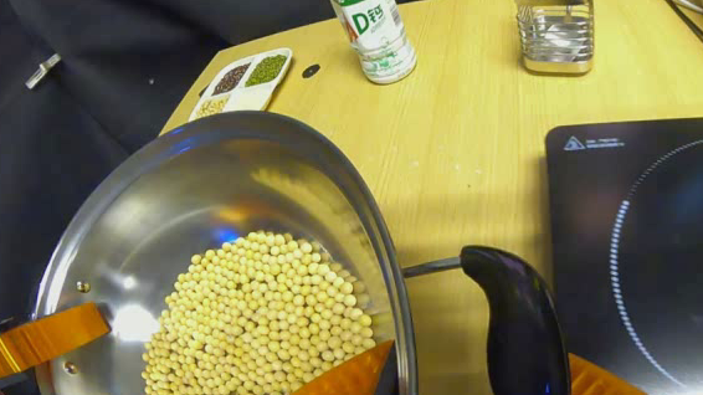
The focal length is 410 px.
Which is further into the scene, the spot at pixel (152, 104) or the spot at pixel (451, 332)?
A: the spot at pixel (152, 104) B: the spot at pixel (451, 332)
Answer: A
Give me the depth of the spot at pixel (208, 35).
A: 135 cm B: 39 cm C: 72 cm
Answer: C
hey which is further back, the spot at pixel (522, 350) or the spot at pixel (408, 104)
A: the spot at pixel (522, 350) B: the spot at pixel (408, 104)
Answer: B
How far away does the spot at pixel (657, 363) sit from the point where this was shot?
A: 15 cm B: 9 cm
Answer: A
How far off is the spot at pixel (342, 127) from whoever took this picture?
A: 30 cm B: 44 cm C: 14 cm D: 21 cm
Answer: B
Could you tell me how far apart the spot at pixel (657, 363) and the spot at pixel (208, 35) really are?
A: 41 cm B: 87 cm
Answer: B
